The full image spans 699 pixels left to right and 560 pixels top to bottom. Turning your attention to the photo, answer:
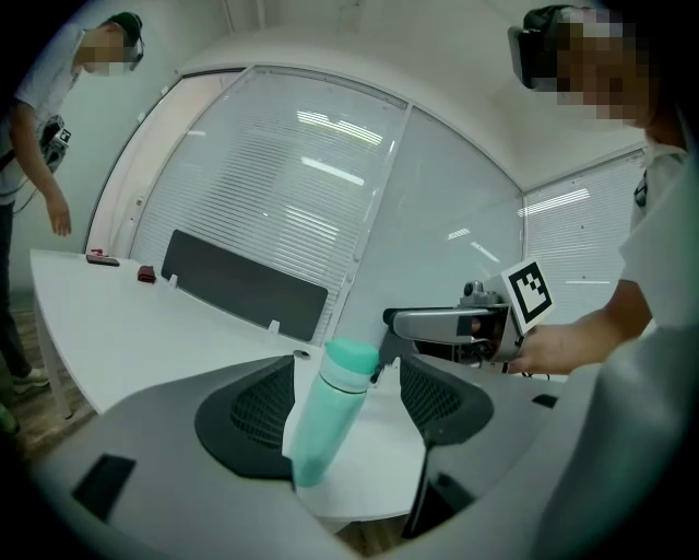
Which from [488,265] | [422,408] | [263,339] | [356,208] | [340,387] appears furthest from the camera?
[488,265]

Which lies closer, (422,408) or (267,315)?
(422,408)

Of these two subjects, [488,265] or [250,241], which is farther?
[488,265]

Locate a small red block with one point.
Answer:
[147,272]

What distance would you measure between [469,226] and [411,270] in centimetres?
51.6

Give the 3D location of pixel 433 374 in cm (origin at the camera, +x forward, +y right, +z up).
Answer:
(6.2, 3.7, -4.3)

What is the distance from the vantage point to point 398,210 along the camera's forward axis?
2.558 feet

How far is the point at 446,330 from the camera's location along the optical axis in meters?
0.137

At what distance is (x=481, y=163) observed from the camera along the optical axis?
0.922 metres

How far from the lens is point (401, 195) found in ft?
2.578

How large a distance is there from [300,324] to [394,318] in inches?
23.13

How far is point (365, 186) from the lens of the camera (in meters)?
0.755

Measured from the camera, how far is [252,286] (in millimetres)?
629

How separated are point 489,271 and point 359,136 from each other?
1153 millimetres

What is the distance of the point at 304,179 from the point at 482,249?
3.652 feet

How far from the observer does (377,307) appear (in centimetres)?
75.4

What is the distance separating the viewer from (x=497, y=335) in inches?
5.25

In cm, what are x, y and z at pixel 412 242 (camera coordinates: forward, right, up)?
(78.9, 31.4, 17.5)
